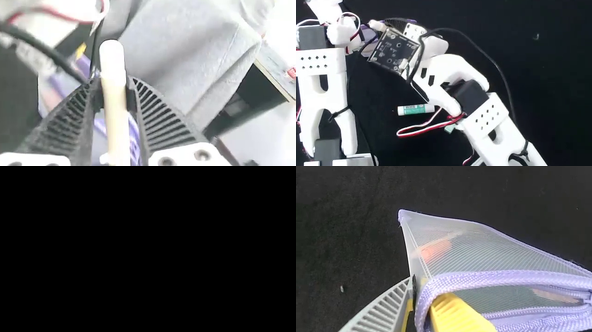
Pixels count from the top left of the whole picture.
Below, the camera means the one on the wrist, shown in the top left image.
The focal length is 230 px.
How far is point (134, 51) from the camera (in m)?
0.644
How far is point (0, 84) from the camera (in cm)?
28.9
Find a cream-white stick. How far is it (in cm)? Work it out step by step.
Position in the image: (114, 105)
Opposite edges: (104, 108), (126, 107)
Size in pixels = √((126 - 104)² + (108 - 107)²) = 22 px
Physical size ≈ 1.2 cm
Distance from the camera = focal length × physical size / size in pixels = 230 × 1.2 / 22 = 12.5 cm
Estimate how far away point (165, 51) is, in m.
0.595
